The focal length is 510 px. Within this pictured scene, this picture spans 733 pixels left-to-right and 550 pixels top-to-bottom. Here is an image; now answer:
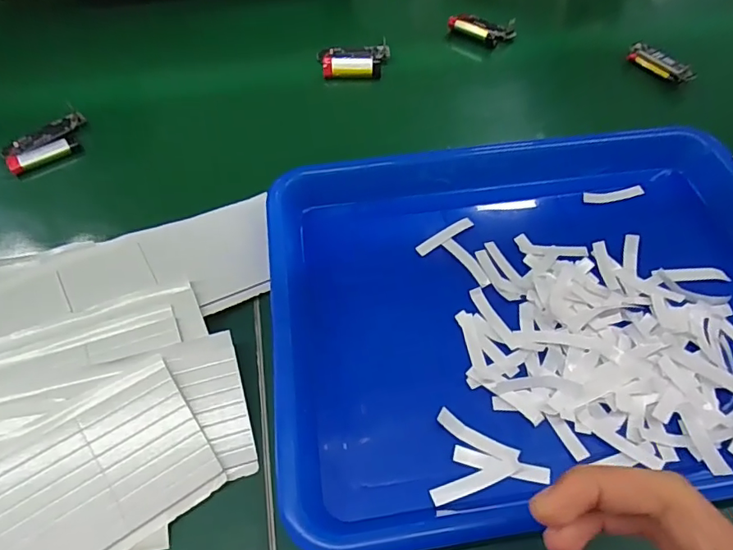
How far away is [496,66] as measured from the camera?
911 mm

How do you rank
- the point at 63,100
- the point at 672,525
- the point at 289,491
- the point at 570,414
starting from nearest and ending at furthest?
the point at 672,525
the point at 289,491
the point at 570,414
the point at 63,100

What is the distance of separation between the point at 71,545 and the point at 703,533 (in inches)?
10.40

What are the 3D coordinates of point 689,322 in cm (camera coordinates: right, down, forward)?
(19.7, 2.9, 30.9)

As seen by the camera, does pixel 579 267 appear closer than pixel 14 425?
No

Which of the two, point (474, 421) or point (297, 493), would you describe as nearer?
point (297, 493)

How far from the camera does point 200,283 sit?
0.32 m

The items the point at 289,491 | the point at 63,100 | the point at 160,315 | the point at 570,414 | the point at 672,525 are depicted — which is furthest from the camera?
the point at 63,100

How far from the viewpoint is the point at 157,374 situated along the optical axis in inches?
10.79

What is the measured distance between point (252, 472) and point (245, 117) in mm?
936

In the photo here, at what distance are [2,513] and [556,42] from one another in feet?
2.94

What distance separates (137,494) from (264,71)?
951mm

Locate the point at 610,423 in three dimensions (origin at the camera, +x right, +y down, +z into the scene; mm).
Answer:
(132, 80, 273)

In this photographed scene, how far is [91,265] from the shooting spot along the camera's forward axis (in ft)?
1.04

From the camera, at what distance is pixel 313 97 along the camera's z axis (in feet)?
3.54

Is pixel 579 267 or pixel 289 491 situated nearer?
pixel 289 491

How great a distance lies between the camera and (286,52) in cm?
102.5

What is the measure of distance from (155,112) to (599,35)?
2.679ft

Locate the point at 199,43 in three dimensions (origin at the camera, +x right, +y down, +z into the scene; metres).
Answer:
(-0.323, -0.447, 0.977)

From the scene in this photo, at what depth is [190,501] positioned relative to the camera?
25.5cm

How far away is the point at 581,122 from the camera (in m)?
0.89

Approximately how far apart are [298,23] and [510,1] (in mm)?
419

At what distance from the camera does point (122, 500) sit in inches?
9.75
